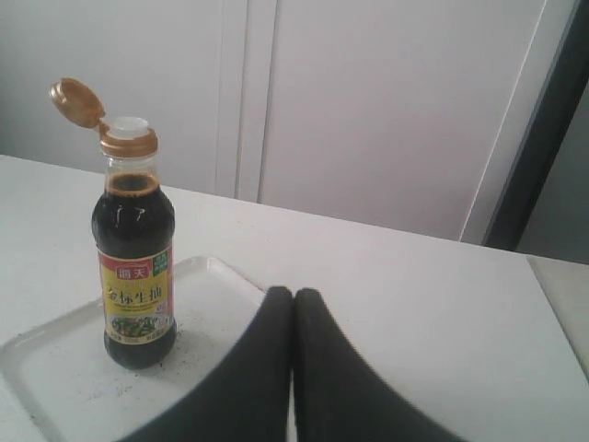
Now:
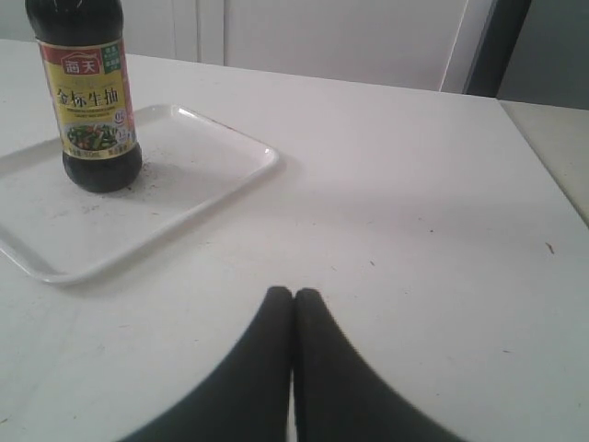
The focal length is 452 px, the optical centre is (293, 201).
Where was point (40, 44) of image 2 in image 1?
[99, 252]
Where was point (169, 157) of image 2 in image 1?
[201, 322]
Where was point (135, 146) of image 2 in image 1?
[171, 326]
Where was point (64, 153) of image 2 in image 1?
[106, 333]
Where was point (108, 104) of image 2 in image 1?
[151, 300]
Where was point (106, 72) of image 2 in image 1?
[154, 275]
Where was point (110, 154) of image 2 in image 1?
[148, 339]
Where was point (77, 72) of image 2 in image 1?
[129, 277]
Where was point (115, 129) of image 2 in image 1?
[155, 318]
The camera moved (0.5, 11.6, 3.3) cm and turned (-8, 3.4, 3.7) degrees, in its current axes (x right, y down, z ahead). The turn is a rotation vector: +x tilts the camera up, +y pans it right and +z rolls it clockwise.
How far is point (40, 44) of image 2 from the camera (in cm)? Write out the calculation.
Match in image 1: (99, 252)
Lens distortion: small
Corrected for the turn = (99, 252) rotated by (8, -3.4, -3.7) degrees = (70, 203)
Parallax in y = 203 - 44 = 159 px
Pixels from centre = 203 - 201 = 2 px
Depth = (focal length * move down - pixels from centre * move ahead) / parallax = (452 * 11.6 - 2 * 3.3) / 159 = (5243.2 - 6.6) / 159 = 5236.6 / 159 = 32.9 cm
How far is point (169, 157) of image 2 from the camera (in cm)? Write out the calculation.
Match in image 1: (201, 322)
Lens distortion: small
Corrected for the turn = (201, 322) rotated by (8, -3.4, -3.7) degrees = (182, 264)
Parallax in y = 264 - 157 = 107 px
Pixels from centre = 264 - 201 = 63 px
Depth = (focal length * move down - pixels from centre * move ahead) / parallax = (452 * 11.6 - 63 * 3.3) / 107 = (5243.2 - 207.9) / 107 = 5035.3 / 107 = 47.1 cm
